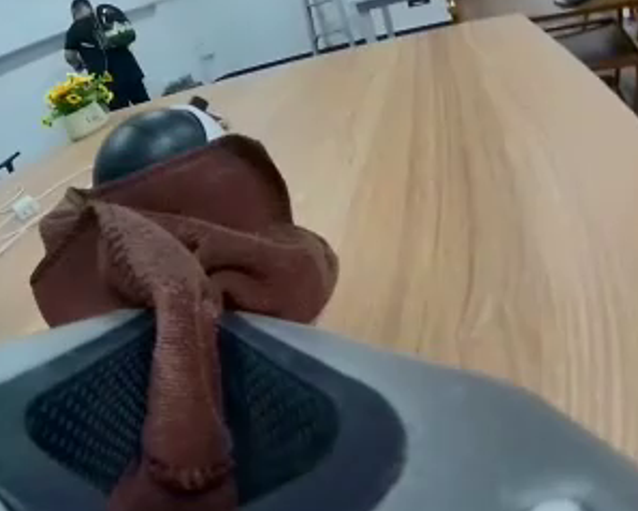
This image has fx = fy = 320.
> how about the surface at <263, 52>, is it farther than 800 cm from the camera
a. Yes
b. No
b. No
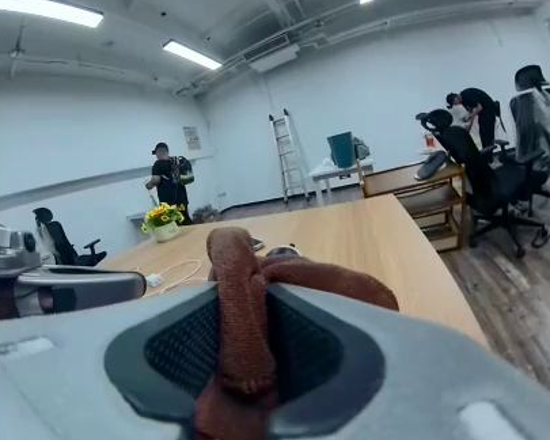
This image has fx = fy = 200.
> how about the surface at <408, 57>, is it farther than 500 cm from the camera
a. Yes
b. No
b. No
